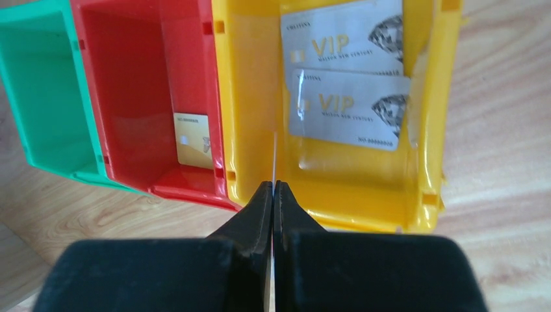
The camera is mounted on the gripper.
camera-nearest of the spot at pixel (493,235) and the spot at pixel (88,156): spot at pixel (493,235)
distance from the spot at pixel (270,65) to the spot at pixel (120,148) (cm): 14.3
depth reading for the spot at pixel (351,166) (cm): 22.4
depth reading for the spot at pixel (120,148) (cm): 23.3
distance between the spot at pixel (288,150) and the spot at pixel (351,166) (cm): 5.4
